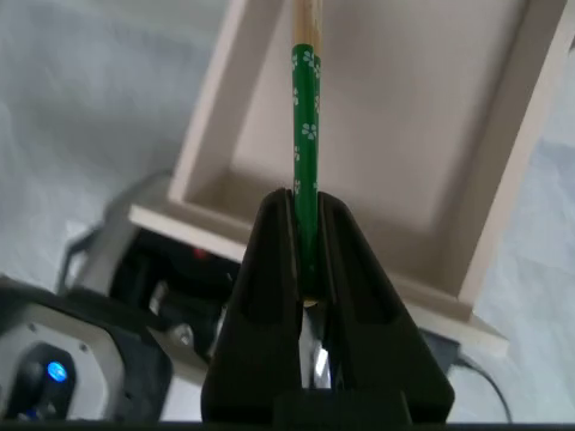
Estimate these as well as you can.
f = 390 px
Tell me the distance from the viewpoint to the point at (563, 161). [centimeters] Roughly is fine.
85 cm
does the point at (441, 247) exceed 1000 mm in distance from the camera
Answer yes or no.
No
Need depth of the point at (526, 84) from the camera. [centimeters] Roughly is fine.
44 cm
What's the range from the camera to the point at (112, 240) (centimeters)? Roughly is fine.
78 cm
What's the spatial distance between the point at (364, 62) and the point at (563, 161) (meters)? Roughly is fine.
0.58 m
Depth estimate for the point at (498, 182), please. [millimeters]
424 mm
